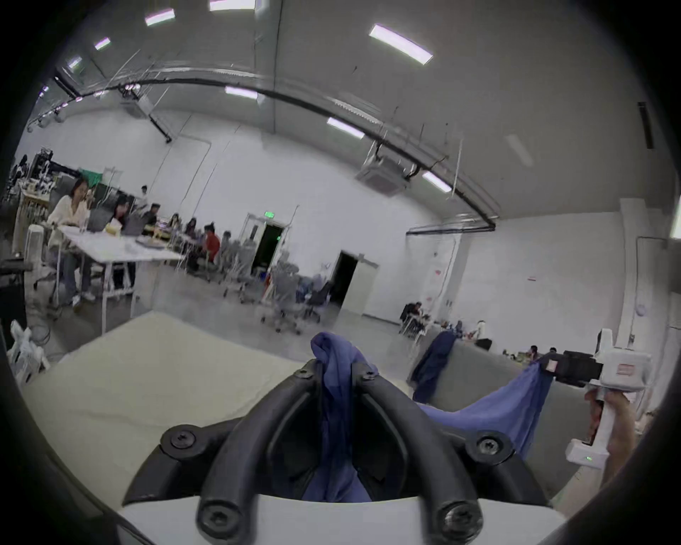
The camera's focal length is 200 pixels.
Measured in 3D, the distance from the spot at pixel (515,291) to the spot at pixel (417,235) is 14.0 feet.
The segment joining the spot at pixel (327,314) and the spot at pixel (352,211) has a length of 13.1 feet.
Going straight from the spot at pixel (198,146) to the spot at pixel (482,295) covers 40.2 feet.
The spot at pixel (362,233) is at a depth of 25.0 feet.
